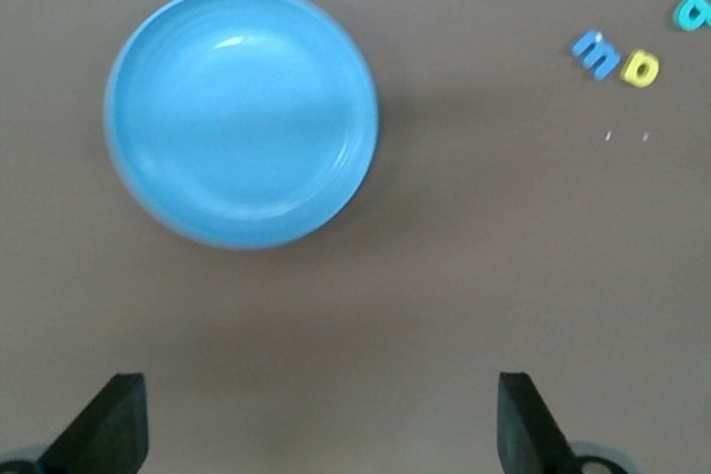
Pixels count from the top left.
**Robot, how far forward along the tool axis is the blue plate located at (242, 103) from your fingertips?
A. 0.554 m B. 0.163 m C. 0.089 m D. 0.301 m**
D. 0.301 m

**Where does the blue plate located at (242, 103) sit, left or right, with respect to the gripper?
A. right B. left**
B. left

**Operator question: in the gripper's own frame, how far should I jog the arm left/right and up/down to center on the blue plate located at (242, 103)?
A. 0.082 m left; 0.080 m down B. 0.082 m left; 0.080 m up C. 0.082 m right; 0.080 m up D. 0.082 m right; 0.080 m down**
B. 0.082 m left; 0.080 m up

